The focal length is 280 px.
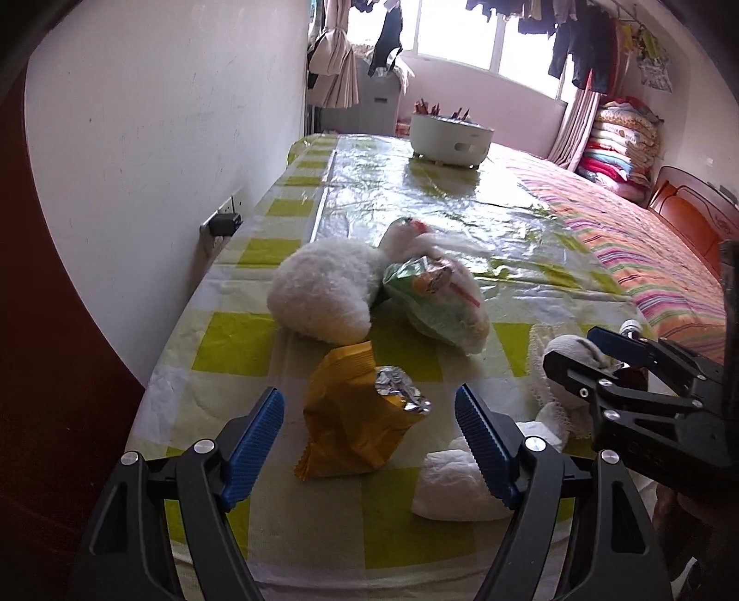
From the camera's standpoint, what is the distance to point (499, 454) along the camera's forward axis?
0.233 ft

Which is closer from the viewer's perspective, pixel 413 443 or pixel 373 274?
pixel 413 443

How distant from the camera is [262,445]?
86 millimetres

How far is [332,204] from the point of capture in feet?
1.16

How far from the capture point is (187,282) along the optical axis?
47.1 centimetres

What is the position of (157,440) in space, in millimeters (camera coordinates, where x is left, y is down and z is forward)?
(123, 74, 118)

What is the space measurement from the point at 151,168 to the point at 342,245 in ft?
1.26

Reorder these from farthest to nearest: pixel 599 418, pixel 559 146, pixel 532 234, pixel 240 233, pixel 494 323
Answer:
pixel 559 146
pixel 532 234
pixel 240 233
pixel 494 323
pixel 599 418

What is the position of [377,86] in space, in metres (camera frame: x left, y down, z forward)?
(-0.052, -1.504, 1.437)

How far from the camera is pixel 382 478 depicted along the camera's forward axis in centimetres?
12.7

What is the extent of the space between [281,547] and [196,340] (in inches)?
5.72

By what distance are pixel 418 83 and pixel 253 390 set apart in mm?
2666

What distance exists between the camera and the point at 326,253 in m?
0.18

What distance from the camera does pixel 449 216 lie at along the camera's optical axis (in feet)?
1.20

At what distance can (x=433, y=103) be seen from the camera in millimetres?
1948

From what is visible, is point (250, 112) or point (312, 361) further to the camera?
point (250, 112)

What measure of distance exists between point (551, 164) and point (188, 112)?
1.54 m

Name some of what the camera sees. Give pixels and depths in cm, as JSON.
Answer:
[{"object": "checked table cover", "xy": [231, 342], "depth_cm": 17.8}]
